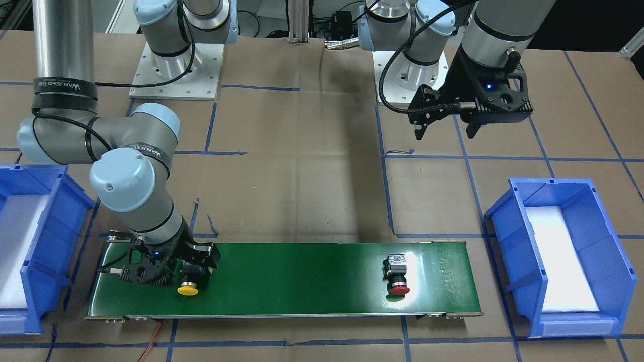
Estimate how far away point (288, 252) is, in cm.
76.2
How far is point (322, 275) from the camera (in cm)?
74.4
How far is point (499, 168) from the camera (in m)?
0.99
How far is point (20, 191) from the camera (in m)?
0.83
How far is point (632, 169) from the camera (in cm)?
100.3
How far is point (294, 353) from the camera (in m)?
0.73
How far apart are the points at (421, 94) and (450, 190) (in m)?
0.49
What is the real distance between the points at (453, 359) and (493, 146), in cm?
60.2
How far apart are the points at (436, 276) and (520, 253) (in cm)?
20.3
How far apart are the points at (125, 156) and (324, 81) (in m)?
0.76
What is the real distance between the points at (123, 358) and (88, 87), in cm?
52.7
